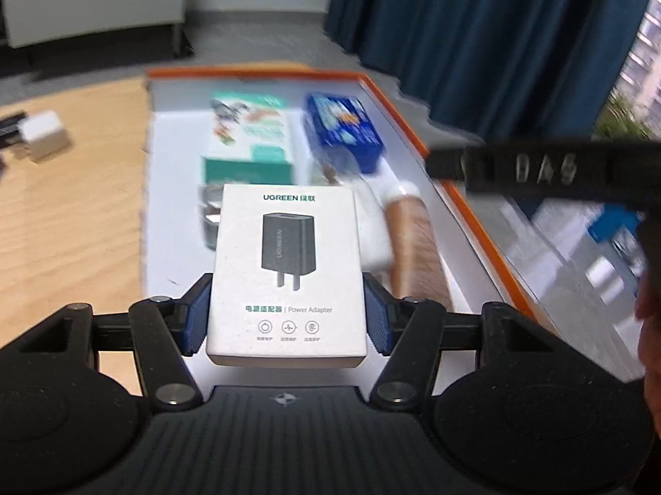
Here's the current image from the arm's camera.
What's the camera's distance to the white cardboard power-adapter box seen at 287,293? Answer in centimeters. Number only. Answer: 13.6
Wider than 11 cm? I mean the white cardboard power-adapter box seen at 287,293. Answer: no
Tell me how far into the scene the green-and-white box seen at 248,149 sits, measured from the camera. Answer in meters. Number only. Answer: 0.295
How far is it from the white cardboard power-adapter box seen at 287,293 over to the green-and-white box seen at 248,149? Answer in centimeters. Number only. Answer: 17.8
